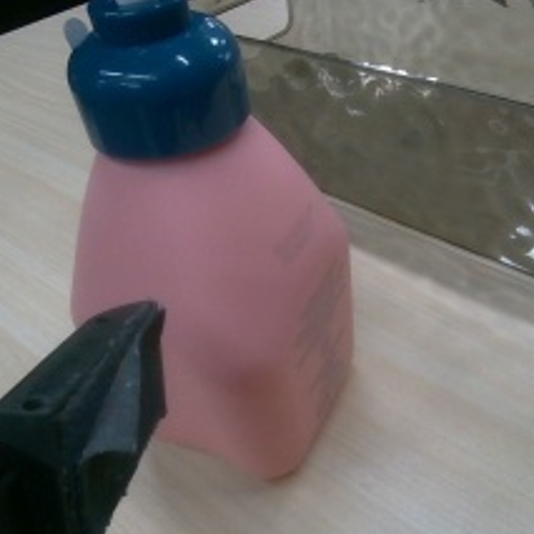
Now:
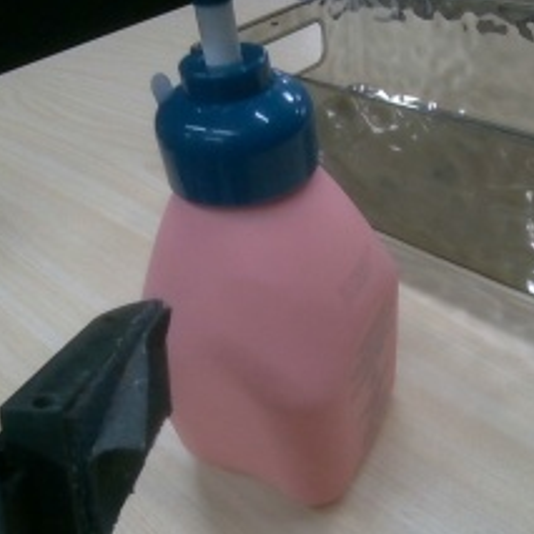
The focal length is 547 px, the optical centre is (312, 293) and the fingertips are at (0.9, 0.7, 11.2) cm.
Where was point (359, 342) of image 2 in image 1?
[303, 305]
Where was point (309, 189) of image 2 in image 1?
[240, 140]
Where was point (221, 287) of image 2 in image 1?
[151, 247]
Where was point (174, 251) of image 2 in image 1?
[100, 212]
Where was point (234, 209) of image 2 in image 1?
[159, 163]
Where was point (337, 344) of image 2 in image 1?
[278, 307]
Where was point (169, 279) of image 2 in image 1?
[97, 241]
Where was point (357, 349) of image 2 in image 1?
[300, 313]
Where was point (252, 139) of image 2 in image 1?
[172, 84]
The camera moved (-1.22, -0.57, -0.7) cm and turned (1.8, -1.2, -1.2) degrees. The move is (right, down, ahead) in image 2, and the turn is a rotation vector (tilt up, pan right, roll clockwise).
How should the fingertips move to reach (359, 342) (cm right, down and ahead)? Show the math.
Same point in image 1: (303, 305)
Lens distortion: small
Corrected for the turn = (303, 305) rotated by (-1.8, 1.2, 1.2) degrees = (314, 322)
Shift in x = 314 - 359 = -45 px
Pixels from centre = 314 - 312 = 2 px
Depth = (focal length * move right - pixels from centre * move ahead) / shift = (547 * (-1.22) - 2 * (-0.7)) / (-45) = (-667.34 - (-1.4)) / (-45) = -665.94 / (-45) = 14.8 cm
Right of the camera = (x - centre x) * depth / focal length = (359 - 312) * 14.8 / 547 = 1.3 cm
Down from the camera = (y - centre y) * depth / focal length = (342 - 293) * 14.8 / 547 = 1.3 cm
From the fingertips = (right, down, depth) - fingertips = (1.3, 1.3, 14.8) - (0.9, 0.7, 11.2) = (0.4, 0.6, 3.6) cm
Between the fingers? no
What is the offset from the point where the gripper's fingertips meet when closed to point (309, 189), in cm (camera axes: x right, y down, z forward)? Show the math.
Same point in image 1: (240, 140)
Lens distortion: small
Corrected for the turn = (240, 140) rotated by (-1.8, 1.2, 1.2) degrees = (255, 157)
Shift in x = 255 - 309 = -54 px
Pixels from centre = 255 - 312 = -57 px
Depth = (focal length * move right - pixels from centre * move ahead) / shift = (547 * (-1.22) - (-57) * (-0.7)) / (-54) = (-667.34 - 39.9) / (-54) = -707.24 / (-54) = 13.1 cm
Right of the camera = (x - centre x) * depth / focal length = (309 - 312) * 13.1 / 547 = -0.1 cm
Down from the camera = (y - centre y) * depth / focal length = (189 - 293) * 13.1 / 547 = -2.5 cm
From the fingertips = (right, down, depth) - fingertips = (-0.1, -2.5, 13.1) - (0.9, 0.7, 11.2) = (-1.0, -3.2, 1.9) cm
Between the fingers? no
